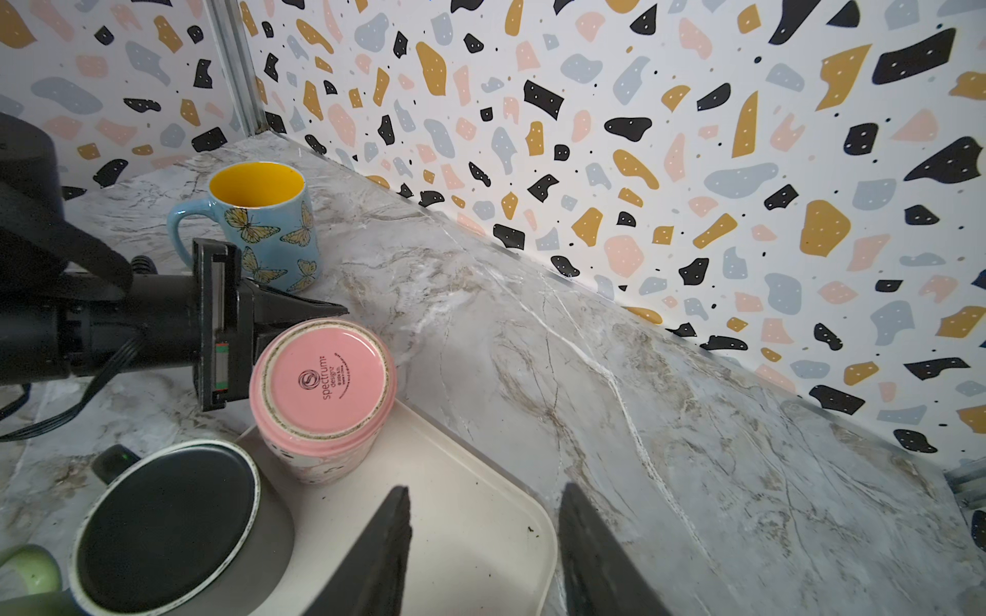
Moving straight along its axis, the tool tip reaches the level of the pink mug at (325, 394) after 112 millimetres.
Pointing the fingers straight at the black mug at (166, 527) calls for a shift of 166 millimetres left and 92 millimetres down.
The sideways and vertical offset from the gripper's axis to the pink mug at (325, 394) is 100 millimetres left and 60 millimetres down.
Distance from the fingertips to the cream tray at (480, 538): 232 millimetres.
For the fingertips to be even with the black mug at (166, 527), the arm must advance 53 millimetres.
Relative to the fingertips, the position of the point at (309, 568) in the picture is lower.
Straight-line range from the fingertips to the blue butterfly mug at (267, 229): 344 millimetres.
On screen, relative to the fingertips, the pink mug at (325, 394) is higher.
